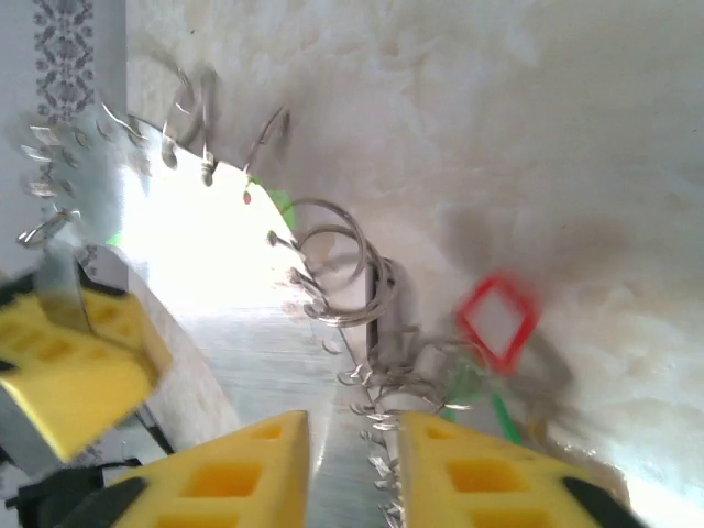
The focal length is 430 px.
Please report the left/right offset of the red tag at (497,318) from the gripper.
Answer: Close to 5 centimeters right.
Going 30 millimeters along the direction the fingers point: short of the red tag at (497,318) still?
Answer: yes
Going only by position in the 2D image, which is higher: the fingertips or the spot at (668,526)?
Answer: The fingertips are higher in the 2D image.
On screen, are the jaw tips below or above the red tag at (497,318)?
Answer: The jaw tips appear below the red tag at (497,318) in the picture.
